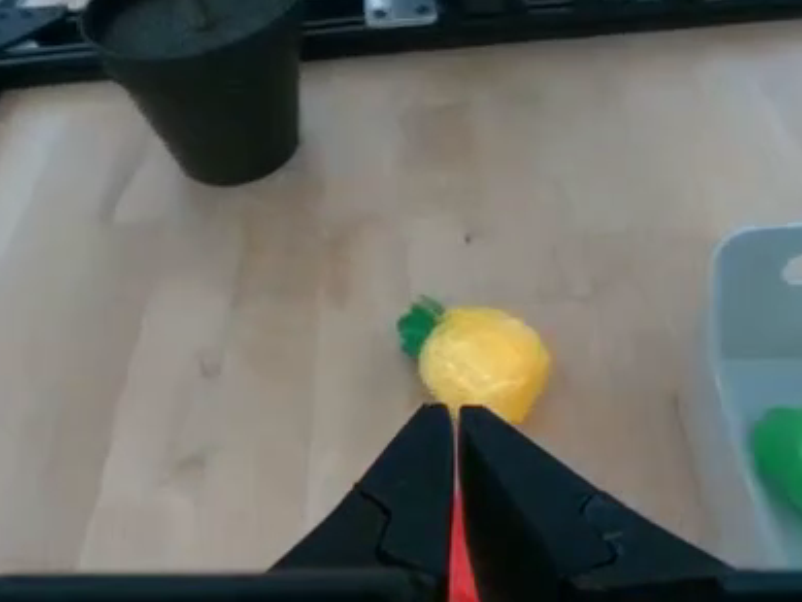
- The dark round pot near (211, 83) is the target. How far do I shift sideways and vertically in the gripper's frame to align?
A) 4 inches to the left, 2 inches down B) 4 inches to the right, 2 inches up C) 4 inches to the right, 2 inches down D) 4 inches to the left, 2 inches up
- D
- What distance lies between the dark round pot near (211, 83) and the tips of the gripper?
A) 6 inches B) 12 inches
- B
